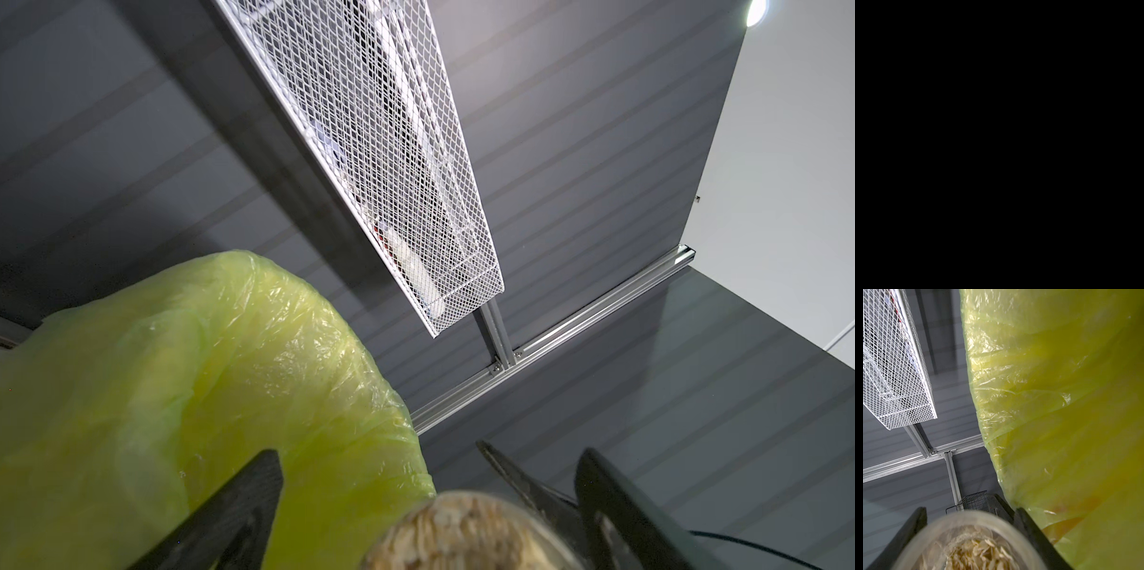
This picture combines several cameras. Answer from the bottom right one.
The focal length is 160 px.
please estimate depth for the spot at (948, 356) 35.8 centimeters
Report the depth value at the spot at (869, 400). 21.1 centimeters
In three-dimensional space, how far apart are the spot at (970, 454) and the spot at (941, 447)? 14.1 centimeters
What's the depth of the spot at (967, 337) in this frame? 14.3 centimeters
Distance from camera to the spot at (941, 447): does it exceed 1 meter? No
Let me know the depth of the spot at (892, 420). 26.8 centimeters
